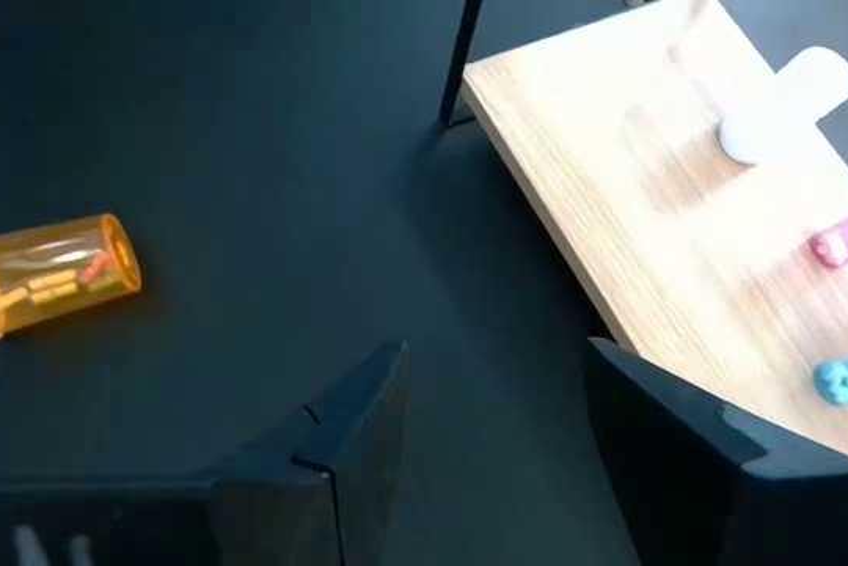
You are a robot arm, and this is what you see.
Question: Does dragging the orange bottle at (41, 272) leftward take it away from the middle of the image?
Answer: yes

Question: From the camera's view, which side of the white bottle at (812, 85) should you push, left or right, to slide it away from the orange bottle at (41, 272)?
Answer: left

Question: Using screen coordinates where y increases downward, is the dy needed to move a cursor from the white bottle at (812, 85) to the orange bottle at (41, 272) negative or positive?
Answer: positive

